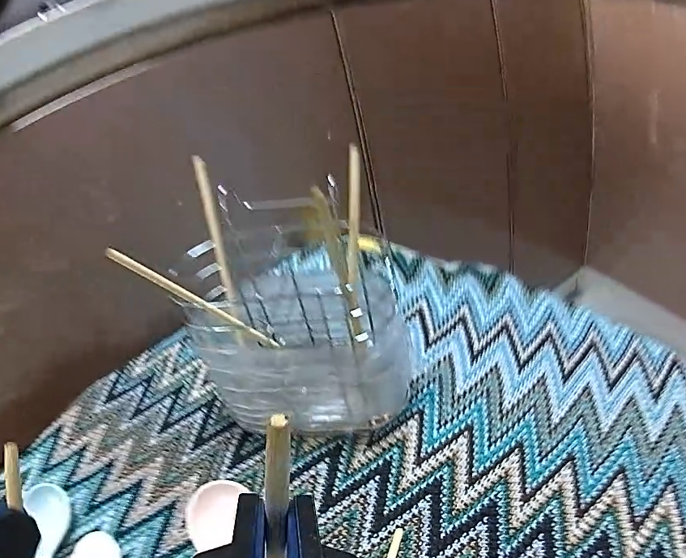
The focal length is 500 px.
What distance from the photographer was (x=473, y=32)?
640 millimetres

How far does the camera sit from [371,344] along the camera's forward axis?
1.014ft

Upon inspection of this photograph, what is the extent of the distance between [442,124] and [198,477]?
548 mm

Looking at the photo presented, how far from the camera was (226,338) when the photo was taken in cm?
30.9

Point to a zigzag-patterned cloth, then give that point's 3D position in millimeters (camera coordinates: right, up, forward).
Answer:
(547, 477), at (141, -124, 296)

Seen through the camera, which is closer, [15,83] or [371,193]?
[15,83]

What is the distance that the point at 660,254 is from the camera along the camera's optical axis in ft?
3.00

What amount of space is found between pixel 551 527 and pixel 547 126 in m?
0.74

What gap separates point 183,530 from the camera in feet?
0.99

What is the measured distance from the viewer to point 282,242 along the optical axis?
0.57m

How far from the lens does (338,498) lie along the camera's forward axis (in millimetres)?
310

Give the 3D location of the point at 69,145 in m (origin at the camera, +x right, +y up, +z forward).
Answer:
(-0.235, 0.130, 0.388)

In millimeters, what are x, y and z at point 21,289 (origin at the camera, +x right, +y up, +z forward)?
(-298, 3, 400)

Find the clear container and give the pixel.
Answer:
(303, 356)

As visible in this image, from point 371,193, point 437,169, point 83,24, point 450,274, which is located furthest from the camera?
point 437,169

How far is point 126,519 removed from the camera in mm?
313

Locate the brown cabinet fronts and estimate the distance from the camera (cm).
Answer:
[426,96], 63.0 cm

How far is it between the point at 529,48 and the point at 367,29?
13.70 inches

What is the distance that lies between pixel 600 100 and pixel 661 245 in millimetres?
317

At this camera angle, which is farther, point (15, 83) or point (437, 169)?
point (437, 169)
